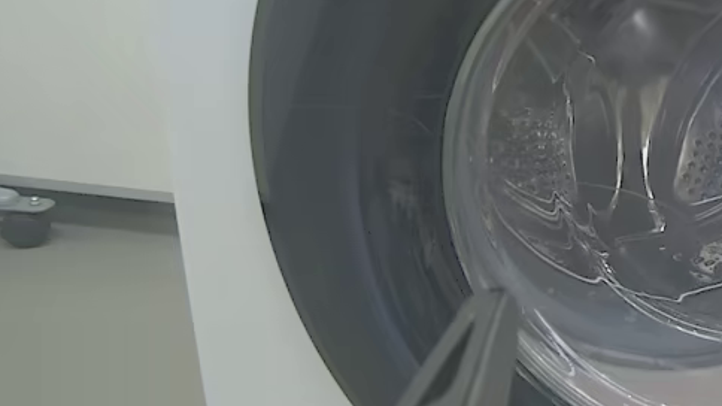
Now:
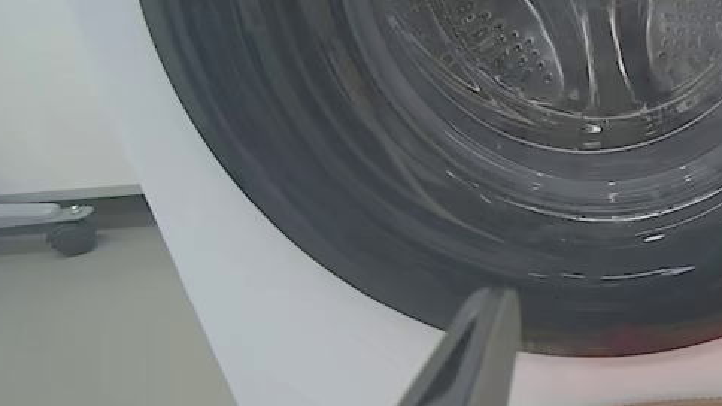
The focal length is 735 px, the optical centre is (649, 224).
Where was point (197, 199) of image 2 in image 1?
[233, 285]
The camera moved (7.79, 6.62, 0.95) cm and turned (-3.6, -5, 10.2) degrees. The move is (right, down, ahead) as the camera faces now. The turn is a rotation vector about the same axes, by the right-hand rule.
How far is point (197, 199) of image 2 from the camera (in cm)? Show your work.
Same point in image 1: (233, 285)
Lens distortion: small
Corrected for the turn = (233, 285) rotated by (3.6, 5, -10.2) degrees = (328, 301)
Disparity in x = 328 - 197 = 131 px
Pixels from centre = 328 - 649 = -321 px
Depth = (focal length × move right - pixels from centre × move ahead) / disparity = (735 × 7.79 - (-321) × 0.95) / 131 = (5725.65 - (-304.95)) / 131 = 6030.6 / 131 = 46.0 cm
